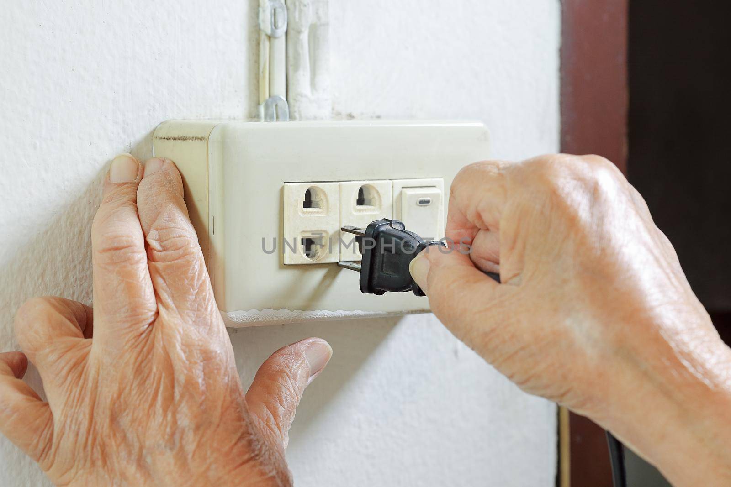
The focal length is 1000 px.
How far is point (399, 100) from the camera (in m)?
0.434
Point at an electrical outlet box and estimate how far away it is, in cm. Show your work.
Pixel: (308, 205)
Opposite edges: (197, 228), (489, 153)
Span in the image = √((489 − 197)² + (228 − 153)²) = 301 px
Real span ≈ 11.2 cm
Distance = focal length × real span ÷ span in the image = 1000 × 11.2 ÷ 301 = 37.2 cm
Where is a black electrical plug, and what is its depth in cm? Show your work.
Pixel: (389, 256)
Opposite edges: (341, 230), (499, 280)
Span in the image = √((499 − 341)² + (280 − 230)²) = 166 px
Real span ≈ 5.9 cm
Distance = focal length × real span ÷ span in the image = 1000 × 5.9 ÷ 166 = 35.5 cm
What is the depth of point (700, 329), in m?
0.293
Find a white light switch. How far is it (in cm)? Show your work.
Pixel: (420, 206)
Opposite edges: (407, 180), (438, 239)
Span in the image = √((438 − 407)² + (239 − 180)²) = 67 px
Real span ≈ 2.6 cm
Distance = focal length × real span ÷ span in the image = 1000 × 2.6 ÷ 67 = 38.8 cm
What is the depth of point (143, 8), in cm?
37.2
